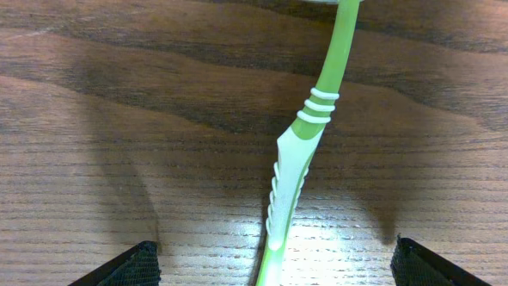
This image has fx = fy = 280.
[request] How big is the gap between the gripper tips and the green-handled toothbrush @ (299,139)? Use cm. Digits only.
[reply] 4.3
